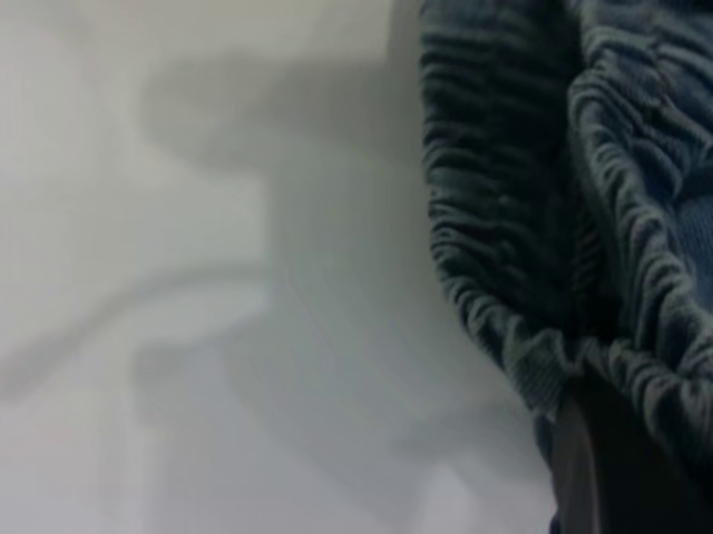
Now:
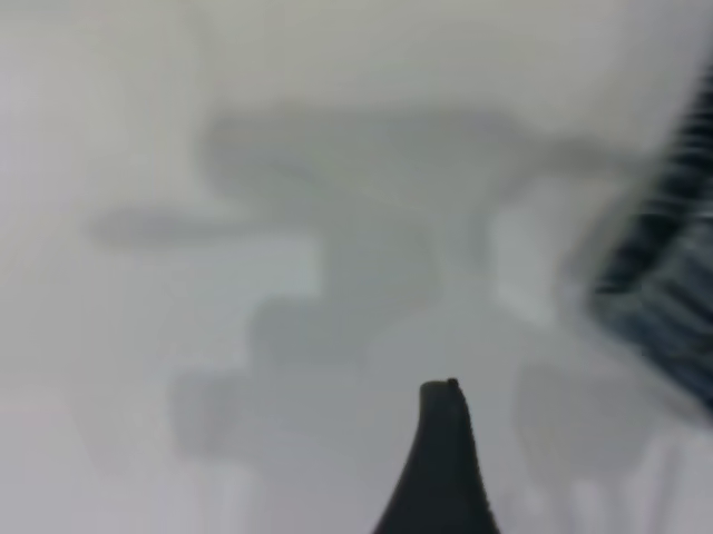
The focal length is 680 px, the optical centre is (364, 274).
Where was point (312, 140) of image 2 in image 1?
out of view
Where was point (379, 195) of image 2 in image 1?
out of view
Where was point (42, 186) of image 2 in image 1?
out of view
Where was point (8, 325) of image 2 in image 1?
out of view
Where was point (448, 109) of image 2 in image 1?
out of view
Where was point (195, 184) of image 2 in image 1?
out of view
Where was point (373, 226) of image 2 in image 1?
out of view
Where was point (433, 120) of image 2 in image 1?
out of view
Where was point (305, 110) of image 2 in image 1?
out of view
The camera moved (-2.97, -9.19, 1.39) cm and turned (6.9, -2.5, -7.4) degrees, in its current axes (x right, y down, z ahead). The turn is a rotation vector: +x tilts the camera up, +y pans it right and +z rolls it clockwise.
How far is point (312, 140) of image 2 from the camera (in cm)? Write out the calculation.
Match in image 1: out of view, so can't triangulate
Depth ≈ 28.3 cm
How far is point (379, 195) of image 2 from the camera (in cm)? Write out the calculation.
Match in image 1: out of view, so can't triangulate
Depth ≈ 28.3 cm
